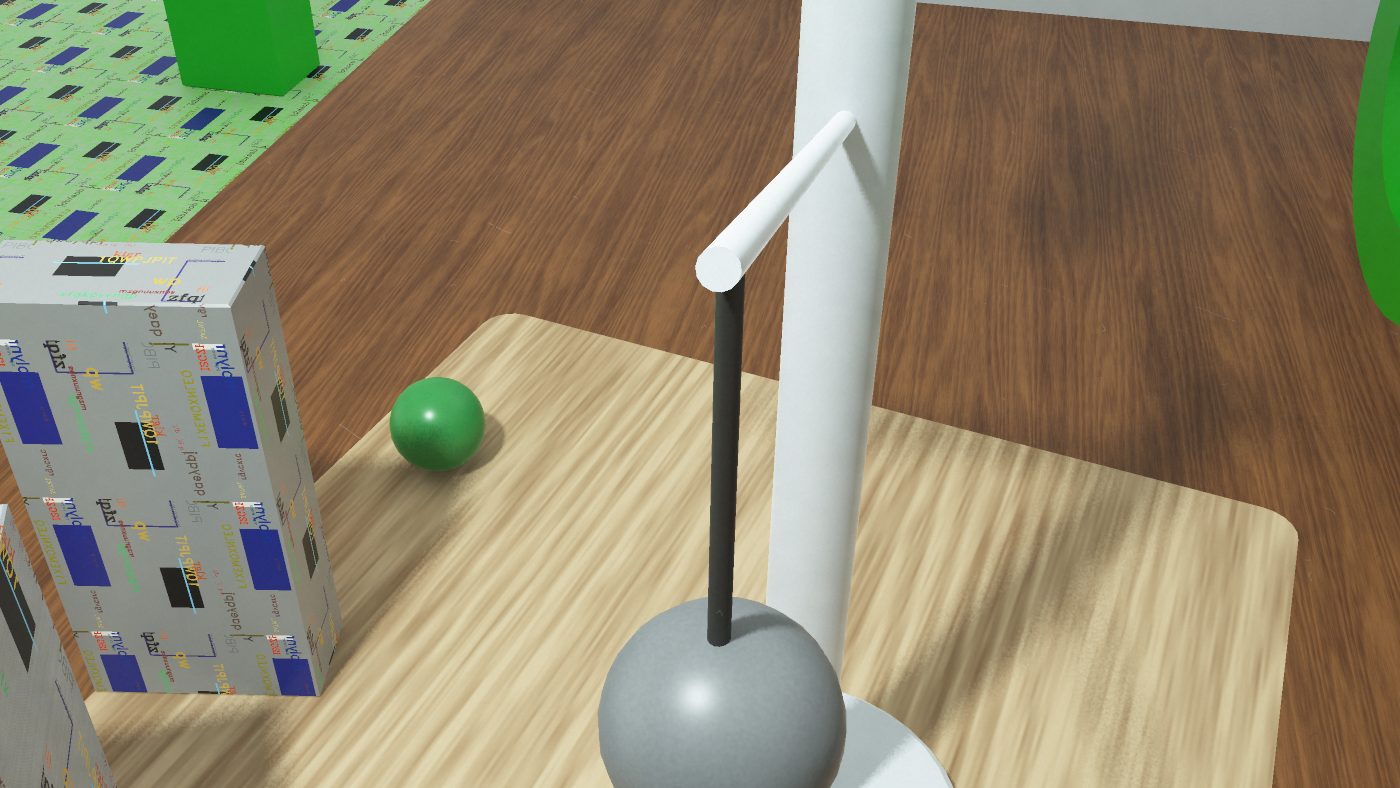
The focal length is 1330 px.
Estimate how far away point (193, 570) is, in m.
0.48
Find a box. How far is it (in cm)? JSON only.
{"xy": [166, 464], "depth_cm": 45.3}
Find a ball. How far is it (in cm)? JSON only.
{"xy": [722, 704], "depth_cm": 17.9}
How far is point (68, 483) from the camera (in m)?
0.46
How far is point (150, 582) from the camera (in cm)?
48.6
